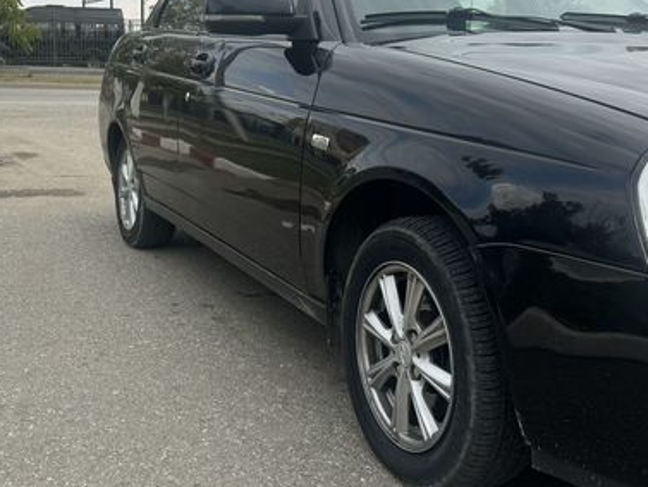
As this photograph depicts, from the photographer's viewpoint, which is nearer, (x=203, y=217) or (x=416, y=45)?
(x=416, y=45)

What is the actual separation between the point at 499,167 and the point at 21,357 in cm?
222

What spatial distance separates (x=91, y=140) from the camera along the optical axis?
11.1 metres

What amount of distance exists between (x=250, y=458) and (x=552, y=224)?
4.13ft

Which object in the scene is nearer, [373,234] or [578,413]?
[578,413]

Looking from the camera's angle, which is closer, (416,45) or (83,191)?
(416,45)

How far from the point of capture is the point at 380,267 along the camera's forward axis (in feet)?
8.61

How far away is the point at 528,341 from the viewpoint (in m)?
2.13

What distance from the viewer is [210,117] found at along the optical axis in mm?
3706

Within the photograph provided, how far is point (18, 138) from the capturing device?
11.1m

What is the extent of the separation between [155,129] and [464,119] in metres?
2.39

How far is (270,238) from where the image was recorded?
10.8 feet

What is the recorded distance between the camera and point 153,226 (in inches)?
200

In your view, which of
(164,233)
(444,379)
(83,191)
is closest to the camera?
(444,379)

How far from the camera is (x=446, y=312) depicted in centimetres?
236

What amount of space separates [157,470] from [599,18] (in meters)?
2.25

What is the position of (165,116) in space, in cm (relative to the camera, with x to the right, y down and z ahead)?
(-74, -59, 427)

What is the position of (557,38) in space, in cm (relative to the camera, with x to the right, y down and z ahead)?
(76, -67, 303)

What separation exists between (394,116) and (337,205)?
36cm

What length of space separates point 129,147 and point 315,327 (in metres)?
1.59

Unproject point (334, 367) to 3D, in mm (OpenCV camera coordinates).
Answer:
(38, 474, 3606)

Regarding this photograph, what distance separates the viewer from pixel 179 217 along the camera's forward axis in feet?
14.2

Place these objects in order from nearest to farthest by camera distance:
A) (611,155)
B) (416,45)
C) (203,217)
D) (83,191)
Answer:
(611,155), (416,45), (203,217), (83,191)
